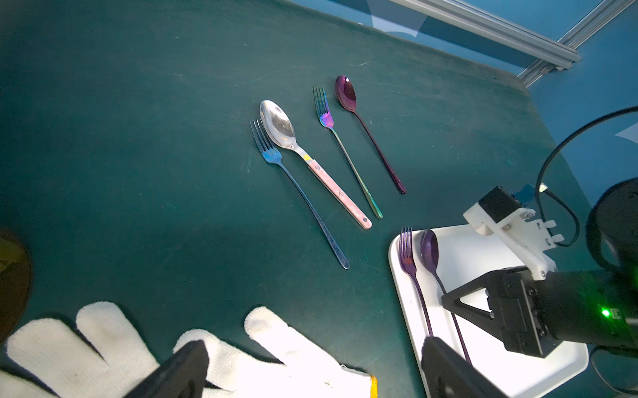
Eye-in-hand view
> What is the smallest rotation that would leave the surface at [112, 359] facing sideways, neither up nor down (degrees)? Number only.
87
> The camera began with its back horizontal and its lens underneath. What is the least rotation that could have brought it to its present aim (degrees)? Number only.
31
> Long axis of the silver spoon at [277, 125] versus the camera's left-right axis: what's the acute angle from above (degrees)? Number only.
40
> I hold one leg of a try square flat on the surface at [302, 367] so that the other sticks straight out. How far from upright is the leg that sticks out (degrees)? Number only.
3
